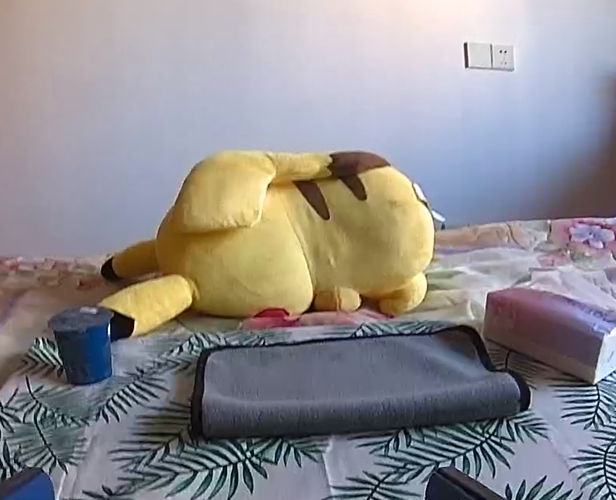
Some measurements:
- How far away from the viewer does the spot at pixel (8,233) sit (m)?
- Around 1.770 m.
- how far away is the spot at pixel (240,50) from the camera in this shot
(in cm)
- Depth: 169.8 cm.
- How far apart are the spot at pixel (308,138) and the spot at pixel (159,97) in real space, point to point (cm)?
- Best guess: 47.7 cm.
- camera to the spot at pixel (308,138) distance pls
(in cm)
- About 178.3 cm.
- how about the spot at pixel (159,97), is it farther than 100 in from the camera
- No.
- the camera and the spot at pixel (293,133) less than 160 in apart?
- Yes.
